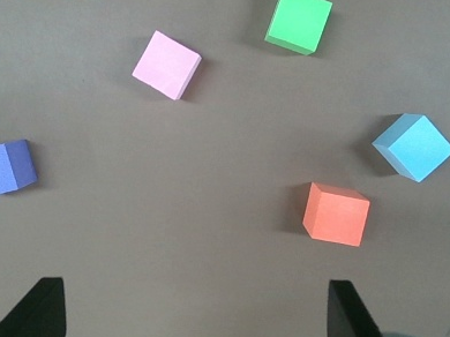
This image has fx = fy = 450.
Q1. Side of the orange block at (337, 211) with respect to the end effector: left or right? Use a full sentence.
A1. To grasp the orange block at (337, 211), the jaws have to slide right.

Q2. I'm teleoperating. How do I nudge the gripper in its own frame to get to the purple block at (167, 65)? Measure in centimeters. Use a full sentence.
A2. Measured from the fingertips in the gripper's own frame, the purple block at (167, 65) lies 5.8 cm left, 11.5 cm up and 38.6 cm forward.

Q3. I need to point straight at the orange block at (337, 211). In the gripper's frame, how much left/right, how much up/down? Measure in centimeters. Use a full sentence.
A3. The alignment correction needed for the orange block at (337, 211) in the gripper's own frame is 15.0 cm right and 6.5 cm down.

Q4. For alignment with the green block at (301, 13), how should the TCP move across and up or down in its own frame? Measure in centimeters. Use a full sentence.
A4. To center the green block at (301, 13) on the tool axis, the gripper moves 10.2 cm right and 17.6 cm up.

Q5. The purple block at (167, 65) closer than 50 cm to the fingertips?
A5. Yes

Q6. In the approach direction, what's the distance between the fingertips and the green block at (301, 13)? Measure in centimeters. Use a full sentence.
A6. The approach-axis offset between the TCP and the green block at (301, 13) is 38.5 cm.

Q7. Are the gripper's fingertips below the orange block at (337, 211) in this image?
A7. Yes.

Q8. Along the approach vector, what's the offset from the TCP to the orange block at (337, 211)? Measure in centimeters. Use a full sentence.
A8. Moving straight along its axis, the tool tip reaches the level of the orange block at (337, 211) after 38.7 cm.

